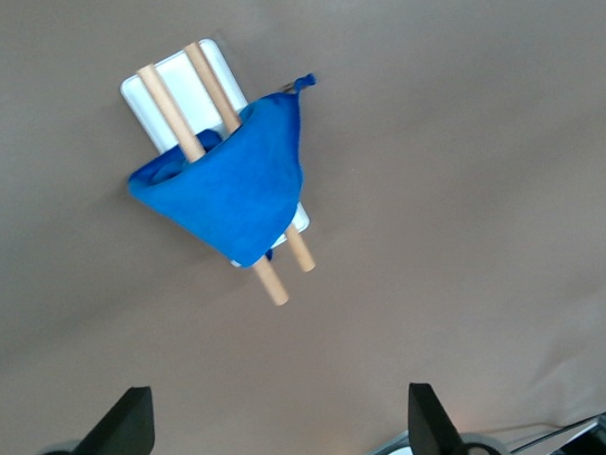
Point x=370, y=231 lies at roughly 57.3 cm from the camera.
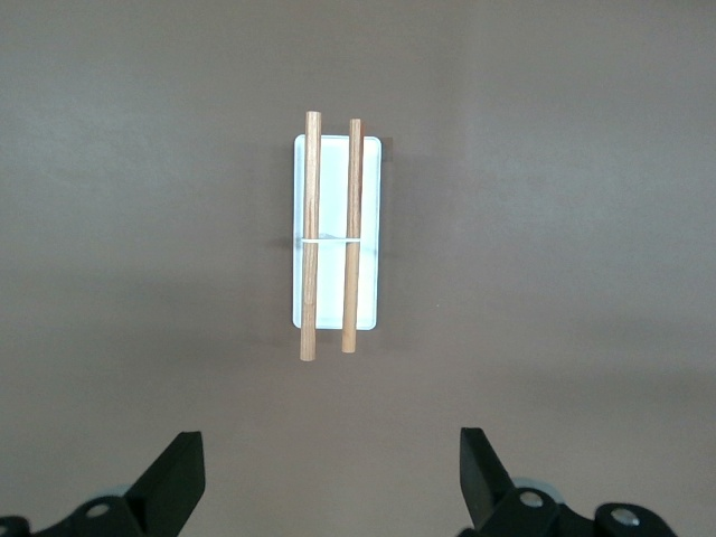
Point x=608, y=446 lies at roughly 58.4 cm from the camera.
